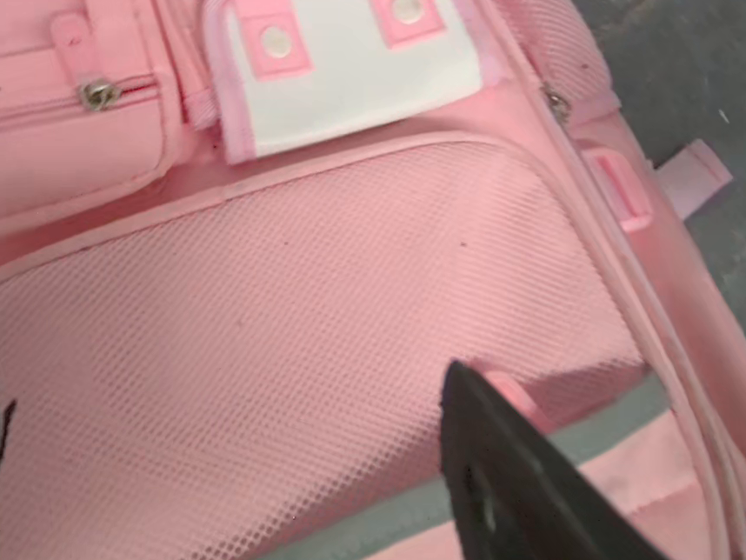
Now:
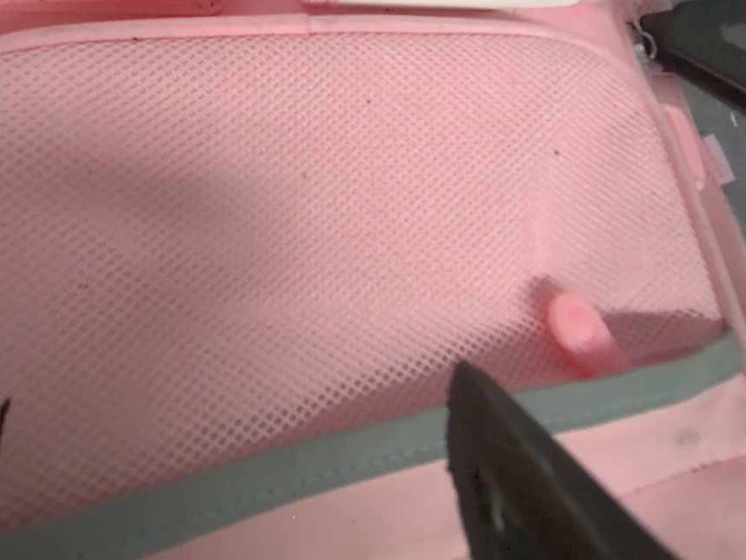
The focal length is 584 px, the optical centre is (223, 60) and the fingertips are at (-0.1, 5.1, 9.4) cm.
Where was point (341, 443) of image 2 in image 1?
[297, 550]
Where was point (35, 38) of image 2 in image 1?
[7, 271]
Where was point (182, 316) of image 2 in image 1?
[152, 467]
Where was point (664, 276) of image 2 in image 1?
[583, 334]
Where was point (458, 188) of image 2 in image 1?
[372, 302]
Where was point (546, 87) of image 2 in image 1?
[443, 189]
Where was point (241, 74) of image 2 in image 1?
[172, 251]
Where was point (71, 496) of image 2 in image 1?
out of view
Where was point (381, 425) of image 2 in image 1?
[331, 527]
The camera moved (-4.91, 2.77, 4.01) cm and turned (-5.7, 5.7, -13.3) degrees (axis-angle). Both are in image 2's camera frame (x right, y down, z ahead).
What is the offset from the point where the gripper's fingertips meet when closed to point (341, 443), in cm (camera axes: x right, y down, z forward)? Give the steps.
In image 1: (297, 550)
Lens distortion: small
Without the rotation = (297, 550) rotated by (5.7, -5.7, 13.3) degrees = (136, 456)
Parallax in x = 136 - 341 = -205 px
Pixels from centre = 136 - 223 = -87 px
Depth = (focal length * move right - pixels from centre * move ahead) / parallax = (584 * (-4.91) - (-87) * 4.01) / (-205) = (-2867.44 - (-348.87)) / (-205) = -2518.57 / (-205) = 12.3 cm
Right of the camera ≈ 2.5 cm
Down from the camera ≈ 7.5 cm
Offset = (right, down, depth) - fingertips = (2.5, 7.5, 12.3) - (-0.1, 5.1, 9.4) = (2.6, 2.4, 2.9) cm
Between the fingers? no
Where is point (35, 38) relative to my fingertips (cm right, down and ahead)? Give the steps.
In image 1: (7, 271)
Lens distortion: small
Without the rotation = (7, 271) rotated by (5.7, -5.7, 13.3) degrees = (-92, 154)
Parallax in x = -92 - 35 = -127 px
Pixels from centre = -92 - 223 = -315 px
Depth = (focal length * move right - pixels from centre * move ahead) / parallax = (584 * (-4.91) - (-315) * 4.01) / (-127) = (-2867.44 - (-1263.15)) / (-127) = -1604.29 / (-127) = 12.6 cm
Right of the camera = (x - centre x) * depth / focal length = (35 - 223) * 12.6 / 584 = -4.1 cm
Down from the camera = (y - centre y) * depth / focal length = (38 - 60) * 12.6 / 584 = -0.5 cm
Offset = (right, down, depth) - fingertips = (-4.1, -0.5, 12.6) - (-0.1, 5.1, 9.4) = (-4.0, -5.6, 3.2) cm
Between the fingers? no
